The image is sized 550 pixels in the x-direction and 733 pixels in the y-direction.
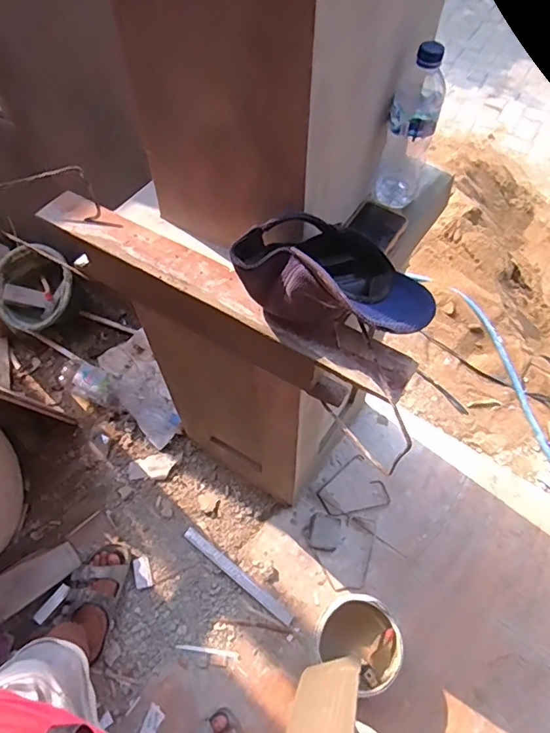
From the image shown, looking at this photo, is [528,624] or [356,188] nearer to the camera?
[356,188]

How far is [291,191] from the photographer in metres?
0.574

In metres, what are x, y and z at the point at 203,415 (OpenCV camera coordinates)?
(-0.171, 0.118, 1.182)

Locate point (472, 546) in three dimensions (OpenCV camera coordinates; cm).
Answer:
(49.8, 45.3, 125.1)

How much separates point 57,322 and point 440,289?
119.0cm

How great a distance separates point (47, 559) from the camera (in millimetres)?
1143

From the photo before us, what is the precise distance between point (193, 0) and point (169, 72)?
0.086 meters

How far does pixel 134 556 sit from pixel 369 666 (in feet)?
1.872

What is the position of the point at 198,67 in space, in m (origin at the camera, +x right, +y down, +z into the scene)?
(-0.084, -0.325, 0.540)

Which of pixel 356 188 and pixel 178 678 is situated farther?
pixel 178 678

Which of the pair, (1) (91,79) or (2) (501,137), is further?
(2) (501,137)

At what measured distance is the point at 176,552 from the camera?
1191 mm

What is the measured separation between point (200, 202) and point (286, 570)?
0.909 meters

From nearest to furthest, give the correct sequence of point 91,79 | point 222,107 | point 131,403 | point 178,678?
point 222,107 < point 91,79 < point 178,678 < point 131,403

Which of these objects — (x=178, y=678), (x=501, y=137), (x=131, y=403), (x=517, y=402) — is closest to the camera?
(x=178, y=678)

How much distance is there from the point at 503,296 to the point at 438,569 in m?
0.881

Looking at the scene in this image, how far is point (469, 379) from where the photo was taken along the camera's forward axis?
60.19 inches

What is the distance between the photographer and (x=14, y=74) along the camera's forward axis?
101.9 centimetres

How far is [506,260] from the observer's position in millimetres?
1621

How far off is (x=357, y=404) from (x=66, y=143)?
943 millimetres

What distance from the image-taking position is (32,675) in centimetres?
58.5

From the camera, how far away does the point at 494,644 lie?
1.120 m

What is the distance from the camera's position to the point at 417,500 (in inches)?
51.69
